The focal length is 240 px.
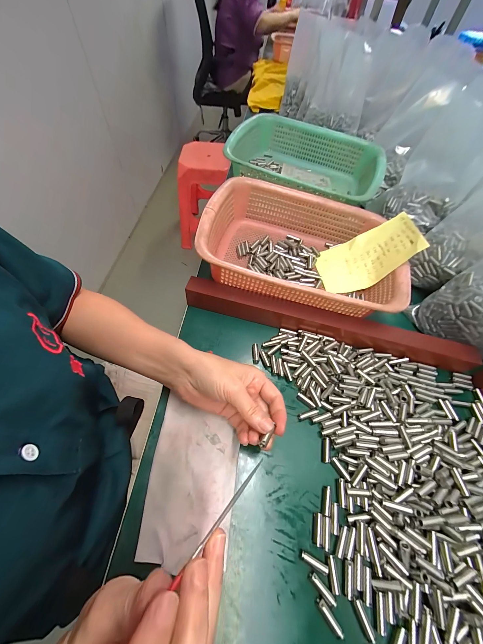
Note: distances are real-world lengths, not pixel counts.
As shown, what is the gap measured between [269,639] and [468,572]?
18.0 centimetres

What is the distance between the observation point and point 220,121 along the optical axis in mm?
2027

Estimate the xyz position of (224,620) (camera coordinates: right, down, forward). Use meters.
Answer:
(-0.014, 0.241, 0.199)

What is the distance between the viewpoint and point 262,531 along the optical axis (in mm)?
231

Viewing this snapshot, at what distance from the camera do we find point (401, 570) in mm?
212

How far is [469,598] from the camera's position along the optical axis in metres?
0.21

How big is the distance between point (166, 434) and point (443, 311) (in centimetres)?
39.2

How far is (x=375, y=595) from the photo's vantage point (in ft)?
0.69

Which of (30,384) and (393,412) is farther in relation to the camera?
(393,412)

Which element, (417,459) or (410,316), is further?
(410,316)

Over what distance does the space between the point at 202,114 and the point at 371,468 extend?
2.54 m

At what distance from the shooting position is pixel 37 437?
0.16 m

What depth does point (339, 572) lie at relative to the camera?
216mm

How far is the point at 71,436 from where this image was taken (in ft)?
0.64

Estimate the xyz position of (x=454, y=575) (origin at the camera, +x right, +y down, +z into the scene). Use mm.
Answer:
(184, 219, 213)

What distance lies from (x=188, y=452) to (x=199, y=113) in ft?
8.08

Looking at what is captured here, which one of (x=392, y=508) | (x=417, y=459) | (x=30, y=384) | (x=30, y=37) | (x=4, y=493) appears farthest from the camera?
(x=30, y=37)

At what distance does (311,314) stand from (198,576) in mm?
280

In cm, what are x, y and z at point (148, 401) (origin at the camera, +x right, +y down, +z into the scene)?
(-15.7, 13.2, 41.3)

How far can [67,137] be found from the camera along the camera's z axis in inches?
52.08

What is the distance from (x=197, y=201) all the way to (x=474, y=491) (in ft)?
5.90

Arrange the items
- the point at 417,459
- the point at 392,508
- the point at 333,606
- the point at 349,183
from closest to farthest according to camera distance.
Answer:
the point at 333,606, the point at 392,508, the point at 417,459, the point at 349,183

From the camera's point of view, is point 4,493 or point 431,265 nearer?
point 4,493
